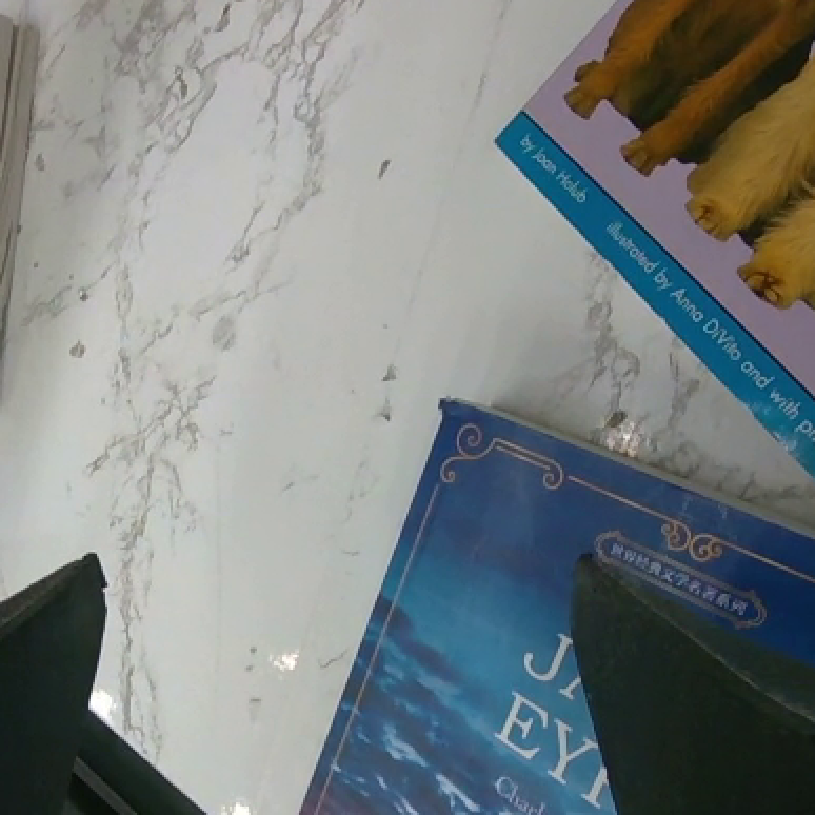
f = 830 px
> Turning the picture 90 degrees anticlockwise into portrait, which half would hold the dog book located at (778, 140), the bottom or top?
top
> If the gripper shifted slightly left, as seen from its camera, would its distance to the dog book become larger or smaller?
larger
